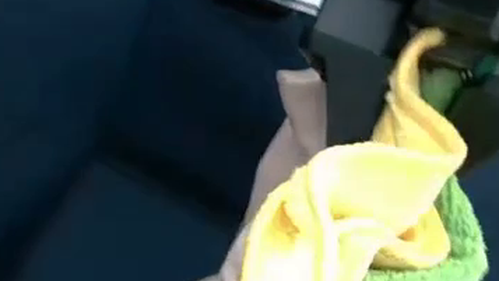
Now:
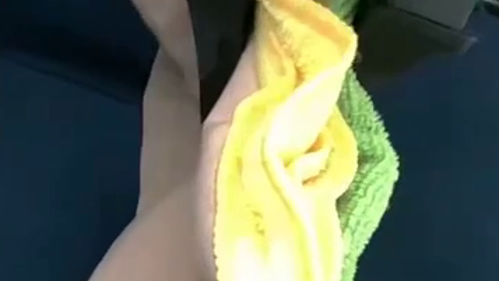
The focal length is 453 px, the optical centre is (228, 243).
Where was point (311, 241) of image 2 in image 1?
moved
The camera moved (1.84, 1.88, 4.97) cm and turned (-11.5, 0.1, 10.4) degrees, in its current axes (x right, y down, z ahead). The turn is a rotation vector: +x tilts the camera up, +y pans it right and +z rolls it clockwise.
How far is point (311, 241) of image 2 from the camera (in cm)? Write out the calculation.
Match in image 1: it moved, so can't triangulate
Estimated depth ~ 9.3 cm
